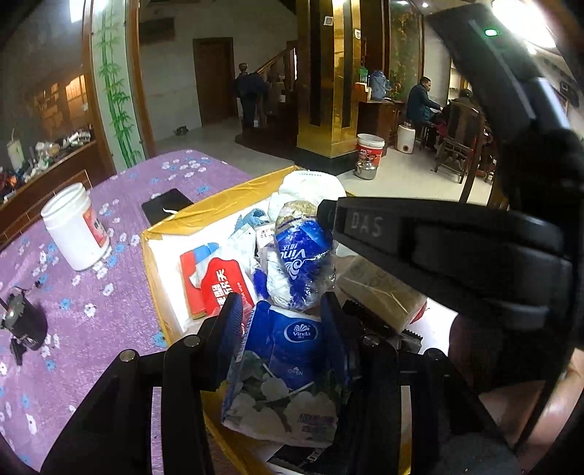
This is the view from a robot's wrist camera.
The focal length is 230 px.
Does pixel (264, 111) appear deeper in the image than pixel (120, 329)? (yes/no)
yes
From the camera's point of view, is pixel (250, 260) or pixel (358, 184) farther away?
pixel (358, 184)
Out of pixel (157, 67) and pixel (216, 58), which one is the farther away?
pixel (216, 58)
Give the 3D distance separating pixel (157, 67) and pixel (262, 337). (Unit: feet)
15.5
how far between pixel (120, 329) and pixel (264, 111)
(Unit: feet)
11.0
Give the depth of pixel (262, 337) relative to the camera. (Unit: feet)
0.3
